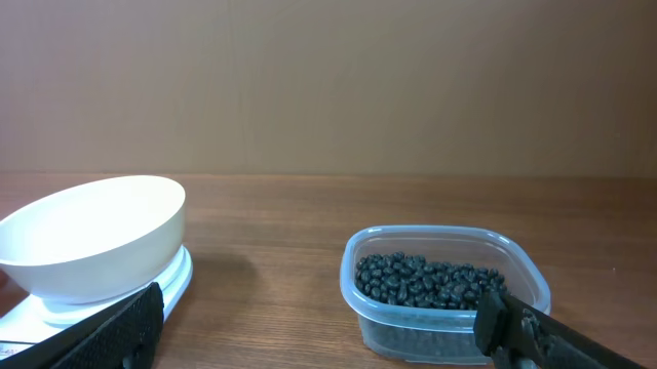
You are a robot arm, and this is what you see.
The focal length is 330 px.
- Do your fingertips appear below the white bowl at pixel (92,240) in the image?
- yes
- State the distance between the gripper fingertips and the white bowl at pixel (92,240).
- 38.3 centimetres
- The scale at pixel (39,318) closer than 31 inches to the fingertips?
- yes
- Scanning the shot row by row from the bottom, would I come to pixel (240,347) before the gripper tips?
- yes
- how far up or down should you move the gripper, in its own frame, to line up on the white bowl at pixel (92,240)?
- 14.2 centimetres down
